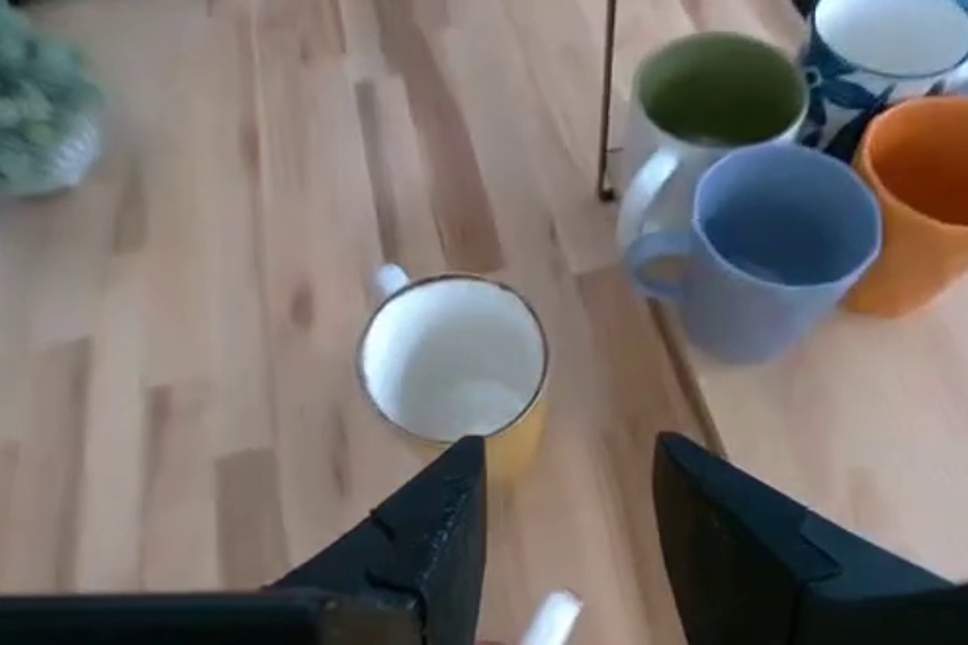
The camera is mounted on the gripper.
> Quick sanity check: is the orange mug at <953, 165> closer than 60 cm to the end effector tips?
Yes.
> Where along the depth axis is the blue-grey mug at <779, 247>, counting from the camera? Give it in centimetres.
36.4 cm.
> By how much should the gripper move forward to bring its tips level with the blue-flowered mug at <886, 51>? Give it in centimetres.
27.3 cm.
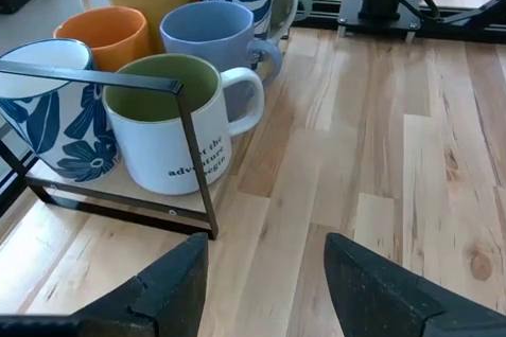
> Quick sanity check: is the blue-grey mug at <206, 28> closer than 19 cm to the end effector tips?
No.
> Where along the depth axis is the orange mug at <111, 28>, counting from the camera? Give it in centimetres.
35.3 cm.
> By how much should the gripper move forward to bring its tips level with the blue-patterned white mug at <52, 110>? Give it in centimetres.
16.3 cm.
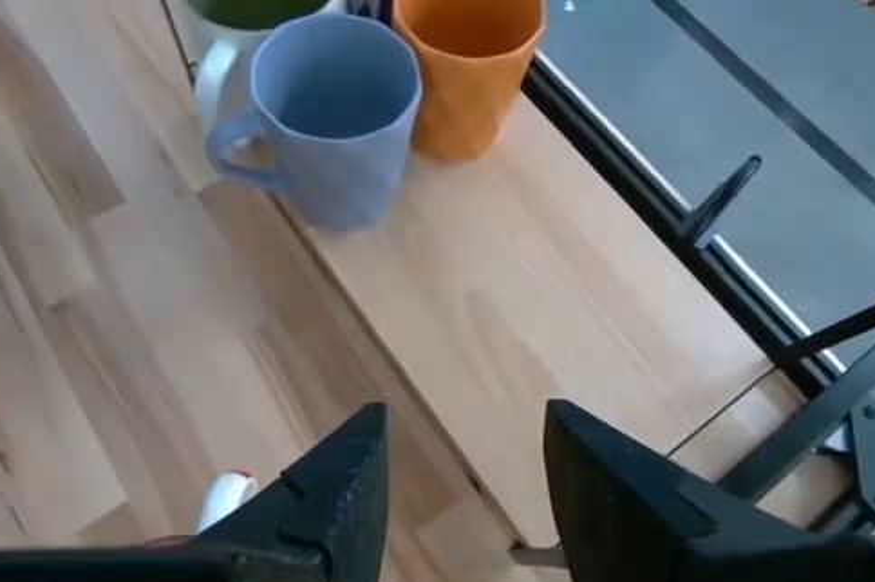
> Quick sanity check: is the orange mug at <470, 37> closer than 80 cm to the end effector tips?
Yes.
> Where along the depth axis is the blue-grey mug at <335, 84>, counting from the camera? Give it in centimetres.
34.4 cm.
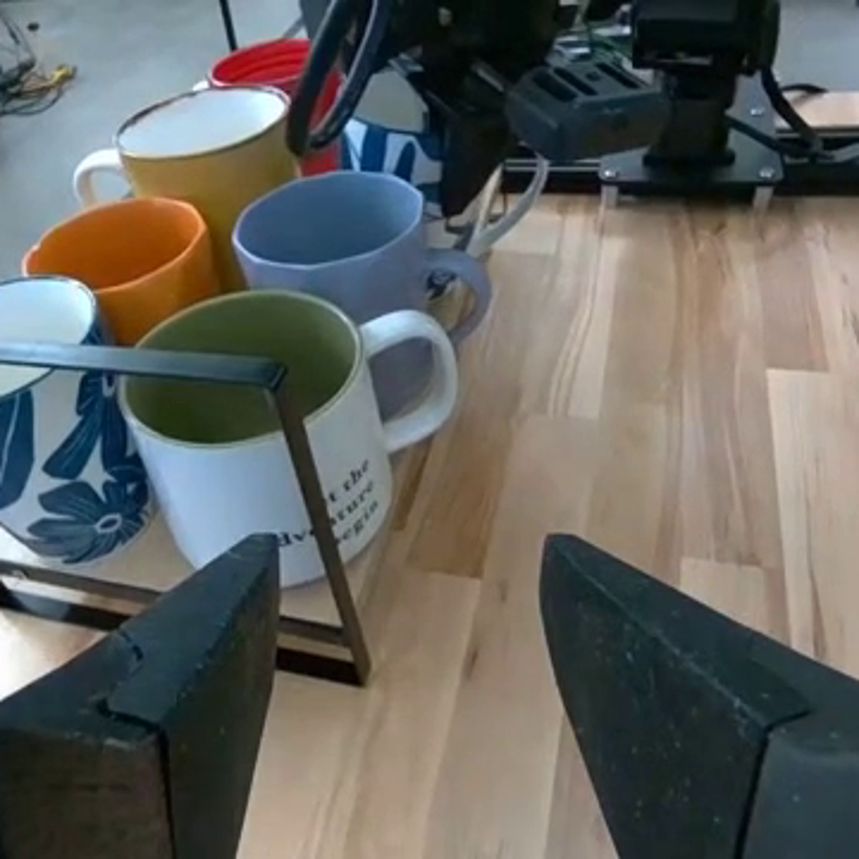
> Quick sanity check: is the orange mug at <132, 246> closer than 20 cm to the end effector tips?
No.
> Where along the depth axis is the blue-patterned white mug at <20, 425>, counting from the camera? Give it in centimetres.
28.1 cm.
